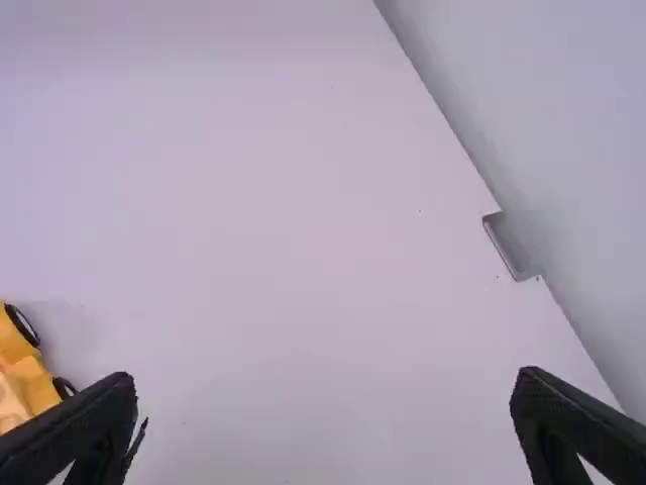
the yellow car distance to camera - 18.5 centimetres.
the yellow car horizontal offset from tool tip - 13.9 centimetres left.
